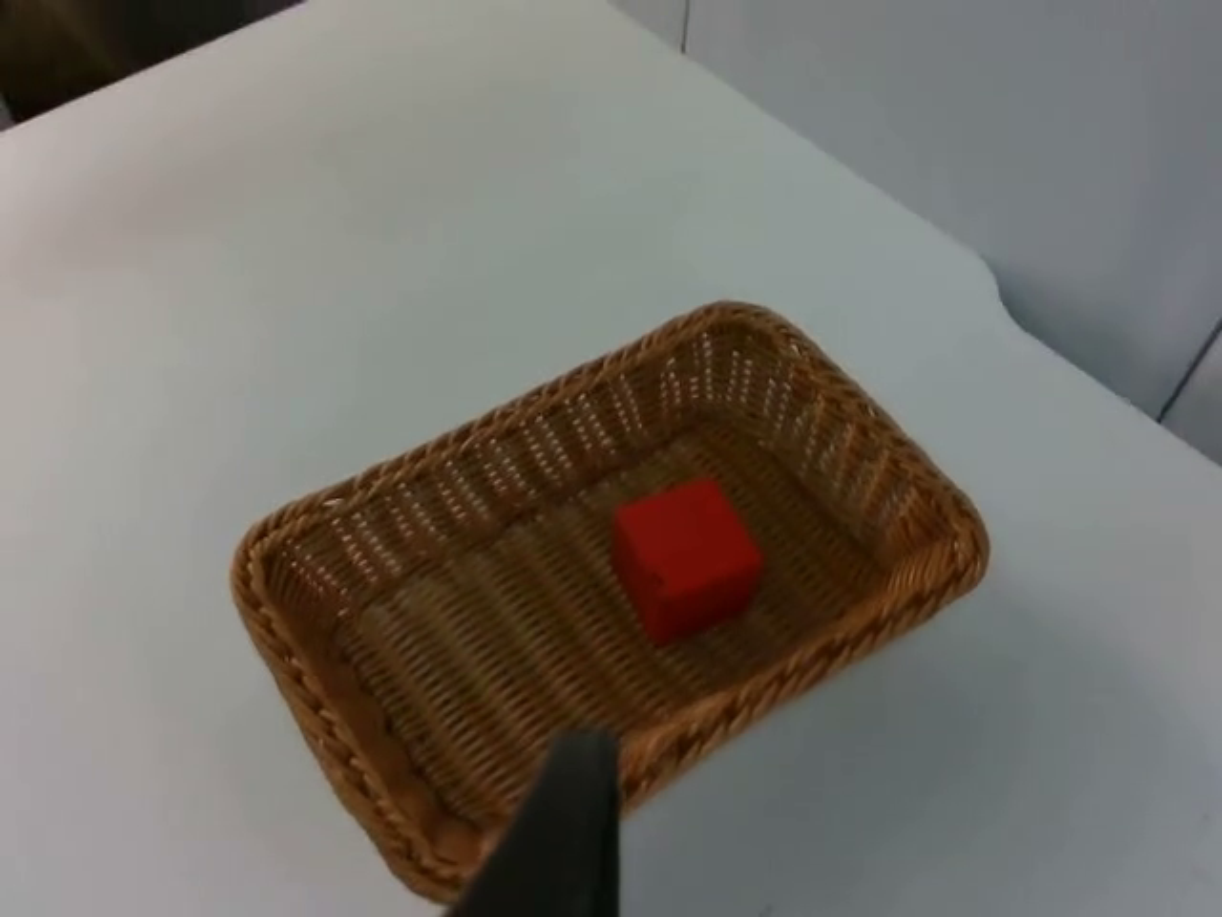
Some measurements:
width of the red block near [690, 564]? No need to be exact.
0.06 m
From the camera, how far is the red block near [690, 564]? No need to be exact.
0.49 m
What size is the basket near [434, 610] along its longest edge? No need to be exact.
0.29 m
How far would I have to move to get from the red block near [690, 564] to the basket near [434, 610] in a straight line? No need to be exact.
0.12 m
